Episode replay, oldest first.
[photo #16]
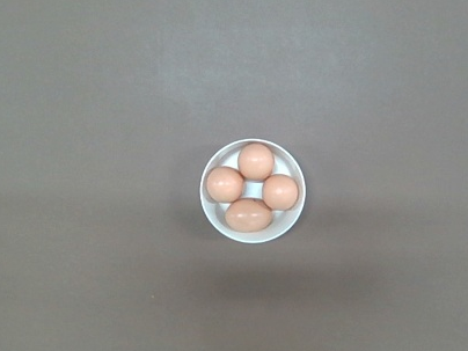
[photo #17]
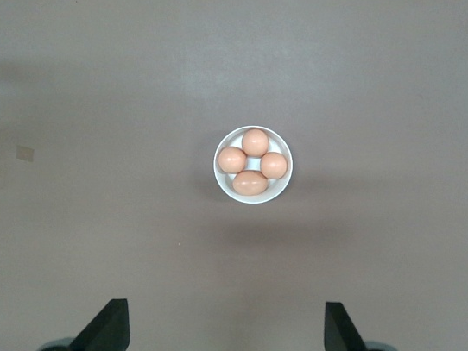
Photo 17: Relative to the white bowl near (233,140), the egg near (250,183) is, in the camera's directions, 2.7 cm to the right, 6.8 cm down and 1.2 cm back.
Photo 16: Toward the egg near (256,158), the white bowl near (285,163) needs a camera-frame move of 3.4 cm to the left, 0.3 cm up and 2.7 cm back.
